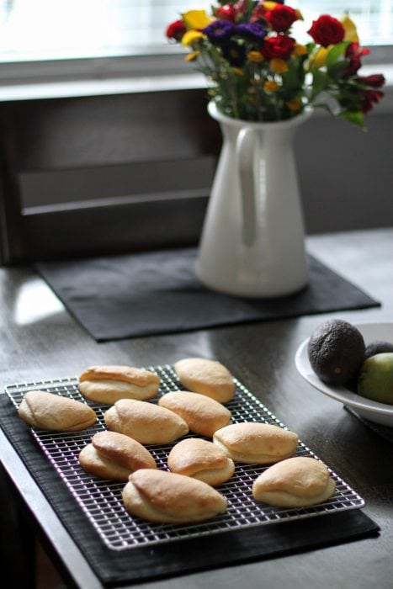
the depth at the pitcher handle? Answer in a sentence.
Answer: The depth of the pitcher handle is 2.05 meters.
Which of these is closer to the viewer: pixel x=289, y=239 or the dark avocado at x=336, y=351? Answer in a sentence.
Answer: Pixel x=289, y=239 and the dark avocado at x=336, y=351 differ in depth, and the closer of them is the dark avocado at x=336, y=351.
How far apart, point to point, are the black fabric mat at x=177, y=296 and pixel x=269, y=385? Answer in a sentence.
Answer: The distance of the black fabric mat at x=177, y=296 from pixel x=269, y=385 is about 0.33 meters.
